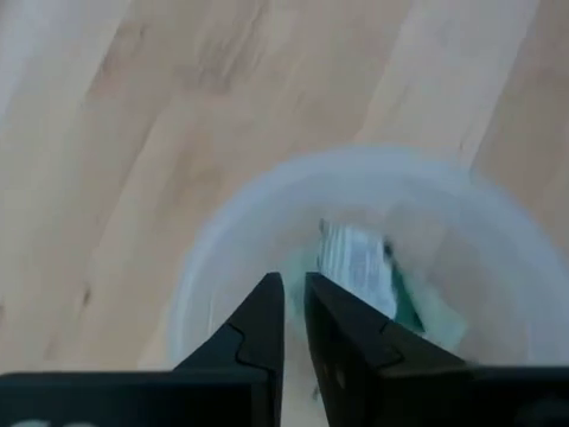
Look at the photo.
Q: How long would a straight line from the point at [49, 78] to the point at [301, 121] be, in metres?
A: 0.15 m
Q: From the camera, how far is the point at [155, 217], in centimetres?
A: 18 cm
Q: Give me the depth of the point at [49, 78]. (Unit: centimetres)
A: 21 cm
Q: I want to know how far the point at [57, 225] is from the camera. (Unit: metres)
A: 0.19 m
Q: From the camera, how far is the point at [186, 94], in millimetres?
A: 189 mm
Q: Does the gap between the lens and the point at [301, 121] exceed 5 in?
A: Yes
